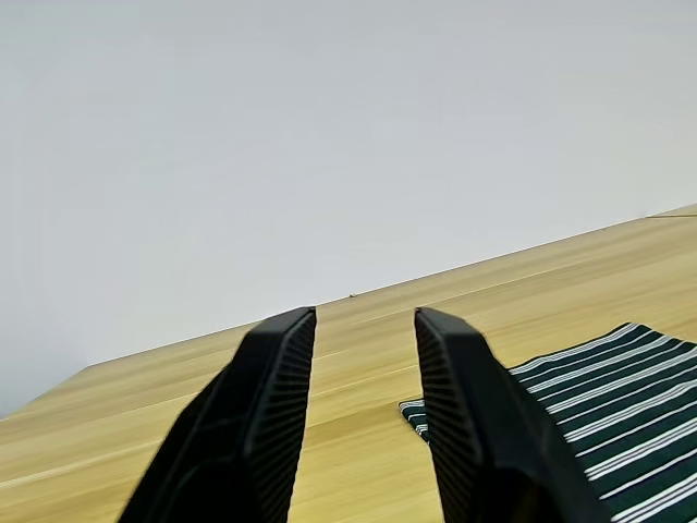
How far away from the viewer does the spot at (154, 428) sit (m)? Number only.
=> 0.433
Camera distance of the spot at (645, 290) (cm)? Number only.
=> 49.3
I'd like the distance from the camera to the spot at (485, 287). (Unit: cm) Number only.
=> 64.8
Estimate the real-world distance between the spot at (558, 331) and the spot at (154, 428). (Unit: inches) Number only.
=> 21.5
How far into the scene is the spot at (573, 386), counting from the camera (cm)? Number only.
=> 32.5
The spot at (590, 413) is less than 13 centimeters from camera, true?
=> Nope
